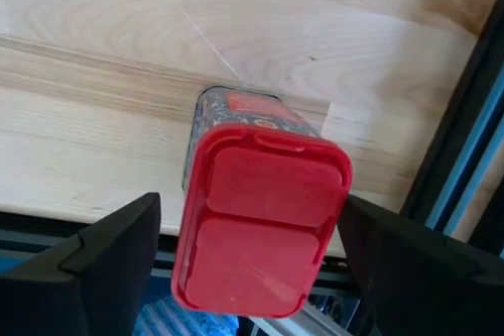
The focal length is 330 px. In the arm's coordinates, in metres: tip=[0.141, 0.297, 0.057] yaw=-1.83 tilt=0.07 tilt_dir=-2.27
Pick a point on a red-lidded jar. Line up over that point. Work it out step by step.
Red-lidded jar: at (258, 210)
Going straight down, the gripper lands at: (253, 208)
Gap right in the image ≈ -0.001 m
Gap up in the image ≈ 0.006 m
Image right, in the arm's axes = (cos(yaw), sin(yaw)) = (cos(-1.83), sin(-1.83)) = (-0.256, -0.967)
Image up, in the arm's axes = (-sin(yaw), cos(yaw)) = (0.967, -0.256)
Move = gap right × image right + gap up × image up = -0.001 × (-0.256, -0.967) + 0.006 × (0.967, -0.256) = (0.006, -0.001) m
Goal = tip + move = (0.141, 0.297) + (0.006, -0.001) = (0.147, 0.296) m
Length of the move = √(0.006² + (-0.001)²) = 0.006 m
Lined up before the move (within 0.02 m)? 0.006 < 0.02, so yes
